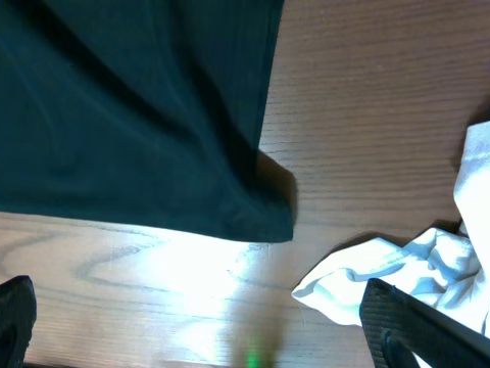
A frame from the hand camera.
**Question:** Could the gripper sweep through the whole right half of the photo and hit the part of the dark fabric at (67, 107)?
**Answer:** no

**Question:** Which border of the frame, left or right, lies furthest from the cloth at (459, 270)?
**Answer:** left

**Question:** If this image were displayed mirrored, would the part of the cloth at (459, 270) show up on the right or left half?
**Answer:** left

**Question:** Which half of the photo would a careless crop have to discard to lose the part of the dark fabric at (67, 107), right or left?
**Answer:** left

